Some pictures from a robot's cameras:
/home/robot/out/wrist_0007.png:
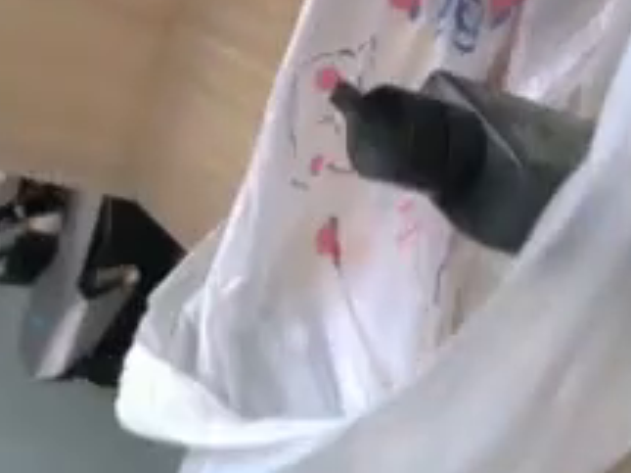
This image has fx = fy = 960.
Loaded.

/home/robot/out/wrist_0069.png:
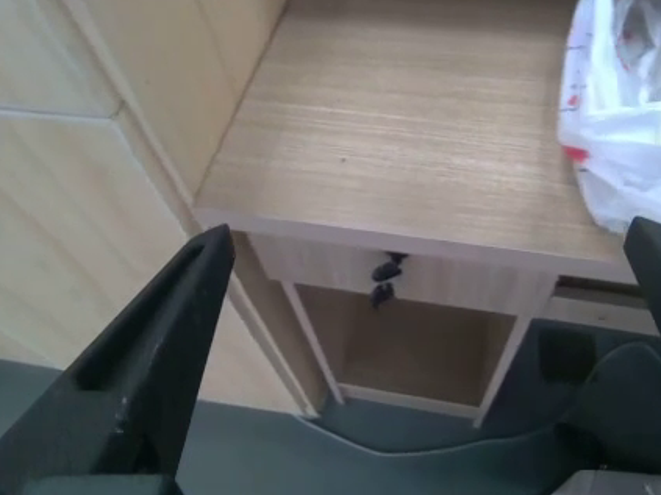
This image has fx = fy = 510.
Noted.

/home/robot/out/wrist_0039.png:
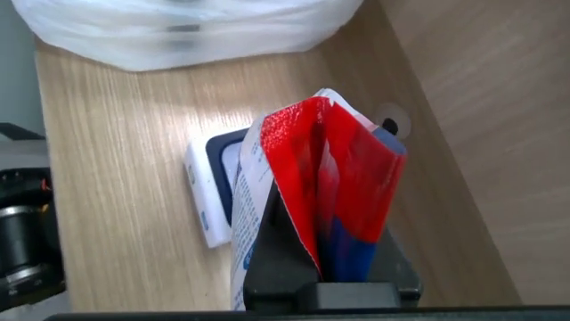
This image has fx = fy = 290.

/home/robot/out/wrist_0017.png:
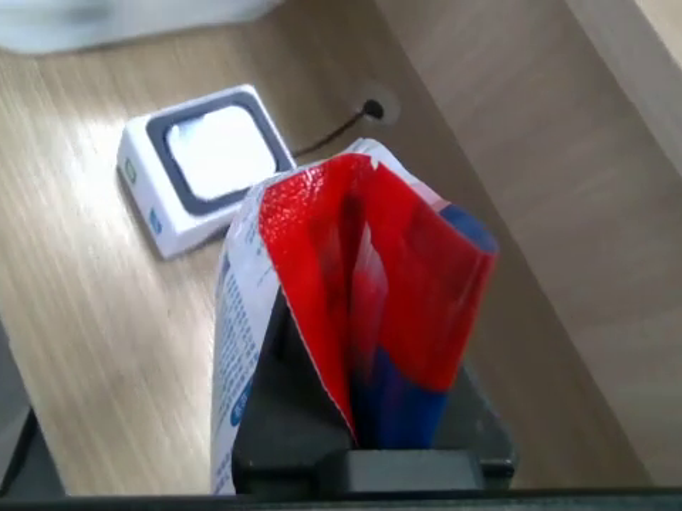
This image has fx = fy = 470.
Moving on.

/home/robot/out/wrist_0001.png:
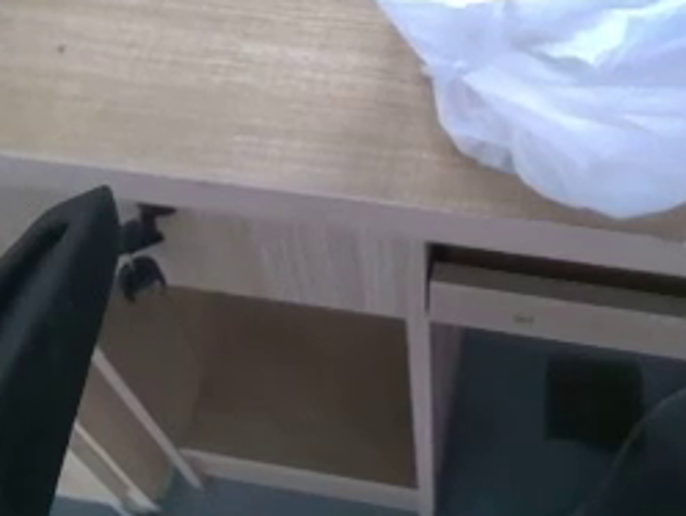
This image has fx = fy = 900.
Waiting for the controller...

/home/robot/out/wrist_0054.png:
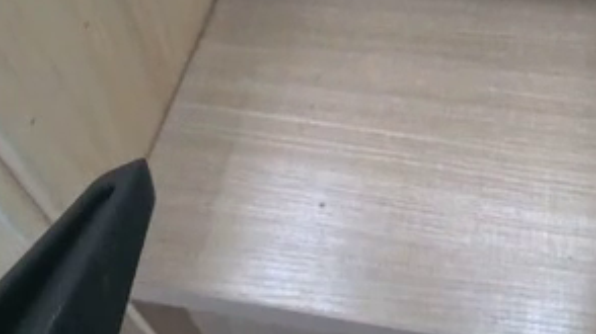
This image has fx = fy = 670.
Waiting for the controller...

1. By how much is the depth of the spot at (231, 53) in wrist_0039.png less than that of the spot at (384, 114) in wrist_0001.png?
7.5 centimetres
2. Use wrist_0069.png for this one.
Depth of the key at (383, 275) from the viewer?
42.0 centimetres
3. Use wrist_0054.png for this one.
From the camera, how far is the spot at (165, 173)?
40.0 centimetres
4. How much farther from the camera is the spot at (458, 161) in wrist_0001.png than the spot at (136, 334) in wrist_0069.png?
30.2 centimetres
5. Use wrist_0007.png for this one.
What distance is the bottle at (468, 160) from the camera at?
32.6 centimetres
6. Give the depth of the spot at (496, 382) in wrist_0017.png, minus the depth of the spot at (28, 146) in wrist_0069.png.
5.9 centimetres
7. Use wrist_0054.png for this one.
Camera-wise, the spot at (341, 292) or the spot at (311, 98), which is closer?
The spot at (341, 292)
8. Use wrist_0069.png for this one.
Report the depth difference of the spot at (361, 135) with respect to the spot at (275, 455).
-50.2 centimetres
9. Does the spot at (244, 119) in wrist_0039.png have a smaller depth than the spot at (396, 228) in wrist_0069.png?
Yep
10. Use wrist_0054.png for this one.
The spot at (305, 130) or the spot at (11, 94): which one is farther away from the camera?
The spot at (305, 130)
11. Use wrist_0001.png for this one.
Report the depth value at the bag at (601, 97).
32.2 centimetres
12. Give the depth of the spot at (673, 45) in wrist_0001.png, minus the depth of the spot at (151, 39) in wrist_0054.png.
-10.1 centimetres
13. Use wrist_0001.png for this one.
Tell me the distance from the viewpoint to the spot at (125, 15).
45.7 centimetres
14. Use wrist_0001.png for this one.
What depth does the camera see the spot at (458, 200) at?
39.0 centimetres
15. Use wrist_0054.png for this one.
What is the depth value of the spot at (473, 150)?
38.7 centimetres
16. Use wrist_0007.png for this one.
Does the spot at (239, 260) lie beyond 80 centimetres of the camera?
Nope
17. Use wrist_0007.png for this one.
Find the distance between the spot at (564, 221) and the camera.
30.2 centimetres
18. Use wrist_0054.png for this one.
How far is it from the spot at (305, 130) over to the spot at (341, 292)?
10.8 centimetres
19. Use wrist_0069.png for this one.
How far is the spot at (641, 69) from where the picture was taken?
43.5 centimetres
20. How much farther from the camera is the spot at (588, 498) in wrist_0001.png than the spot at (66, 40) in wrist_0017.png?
60.1 centimetres
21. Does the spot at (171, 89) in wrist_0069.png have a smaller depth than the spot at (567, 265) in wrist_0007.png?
Nope
